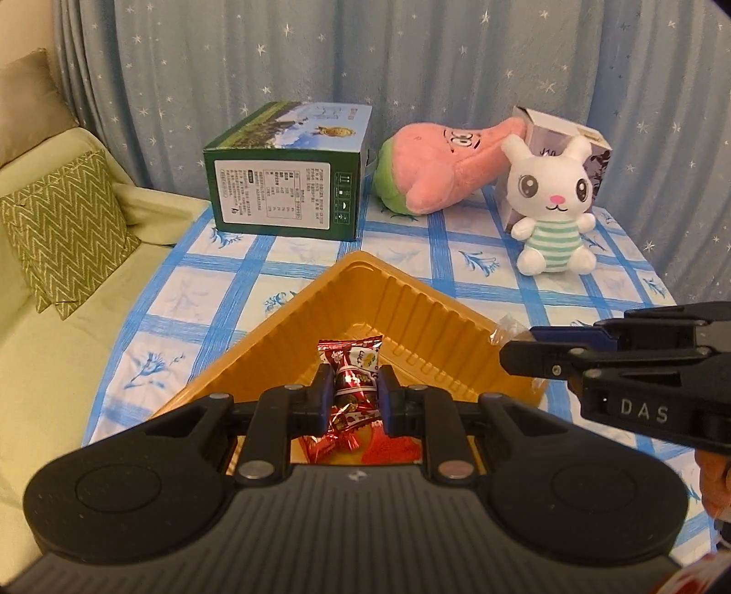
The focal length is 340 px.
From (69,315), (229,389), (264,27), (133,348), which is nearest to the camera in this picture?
(229,389)

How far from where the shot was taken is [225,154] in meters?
0.380

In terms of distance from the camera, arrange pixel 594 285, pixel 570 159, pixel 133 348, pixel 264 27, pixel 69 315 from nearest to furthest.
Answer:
1. pixel 133 348
2. pixel 570 159
3. pixel 594 285
4. pixel 264 27
5. pixel 69 315

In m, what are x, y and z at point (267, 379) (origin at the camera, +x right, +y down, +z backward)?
(-0.075, 0.075, -0.270)

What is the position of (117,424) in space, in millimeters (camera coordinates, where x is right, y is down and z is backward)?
(-227, 128, -245)

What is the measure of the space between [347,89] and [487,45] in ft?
1.060

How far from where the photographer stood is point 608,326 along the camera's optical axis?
0.148 meters

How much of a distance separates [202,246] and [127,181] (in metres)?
0.883

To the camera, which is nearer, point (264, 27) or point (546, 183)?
point (546, 183)

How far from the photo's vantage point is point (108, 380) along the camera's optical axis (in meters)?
0.274

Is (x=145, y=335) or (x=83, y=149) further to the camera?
(x=83, y=149)

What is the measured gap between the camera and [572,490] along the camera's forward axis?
4.6 centimetres

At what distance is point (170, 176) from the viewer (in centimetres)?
100.2

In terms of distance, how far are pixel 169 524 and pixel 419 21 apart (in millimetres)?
737

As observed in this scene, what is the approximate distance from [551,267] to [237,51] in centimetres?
81.7

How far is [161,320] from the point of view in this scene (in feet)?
1.106

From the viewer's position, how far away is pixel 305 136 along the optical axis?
401 millimetres

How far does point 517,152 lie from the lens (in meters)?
0.390

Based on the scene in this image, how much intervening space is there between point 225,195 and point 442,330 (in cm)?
32.3

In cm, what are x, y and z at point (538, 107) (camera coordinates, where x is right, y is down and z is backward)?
(33.6, -33.5, -49.9)

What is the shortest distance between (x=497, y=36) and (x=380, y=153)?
0.365m

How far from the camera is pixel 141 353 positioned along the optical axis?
30.4 cm

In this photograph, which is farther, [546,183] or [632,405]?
[546,183]
